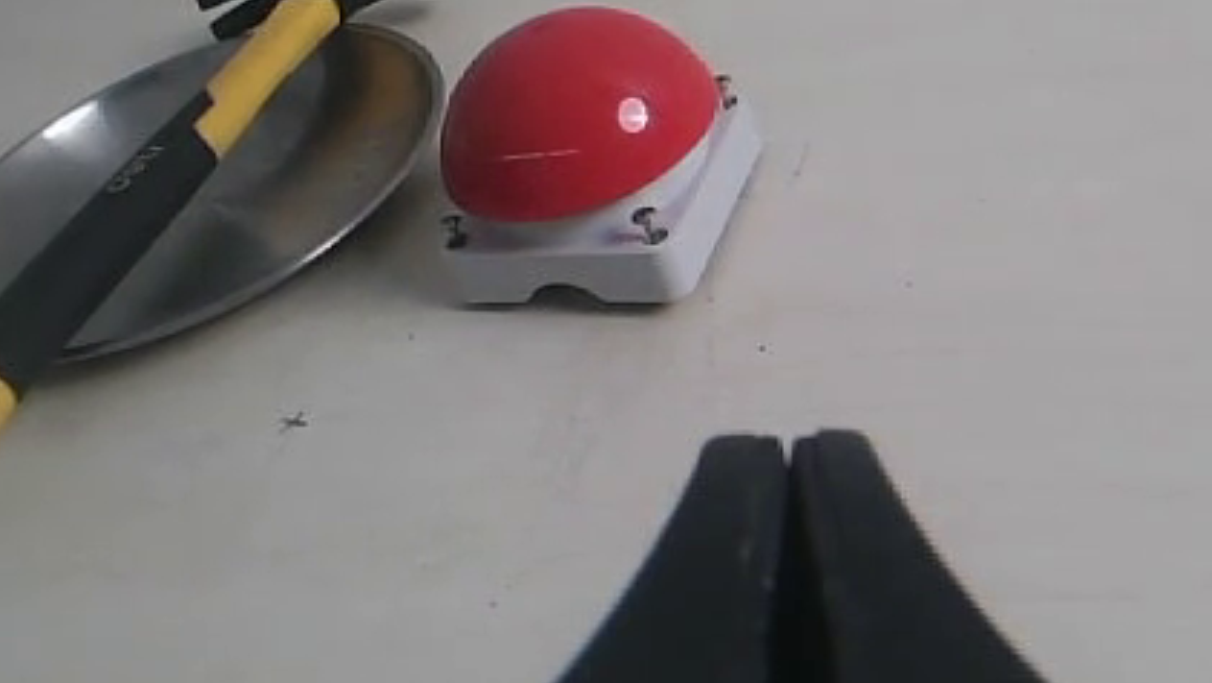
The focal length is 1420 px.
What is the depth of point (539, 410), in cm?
42.1
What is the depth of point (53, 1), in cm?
78.1
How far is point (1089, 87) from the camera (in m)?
0.483
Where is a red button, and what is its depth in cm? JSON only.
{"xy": [582, 105], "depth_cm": 43.5}
